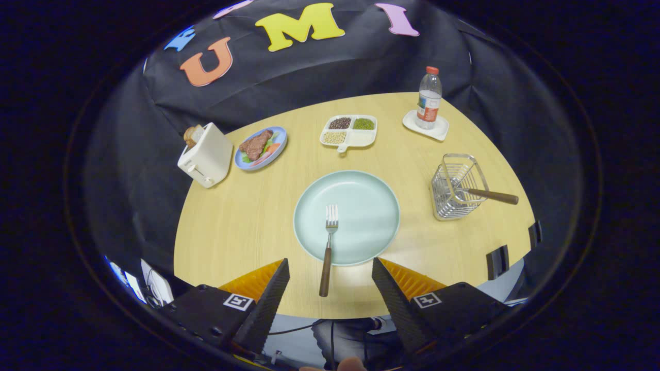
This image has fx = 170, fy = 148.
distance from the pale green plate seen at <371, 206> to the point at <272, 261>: 23.5 cm
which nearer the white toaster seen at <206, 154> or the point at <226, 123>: the white toaster seen at <206, 154>
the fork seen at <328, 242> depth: 28.0 cm
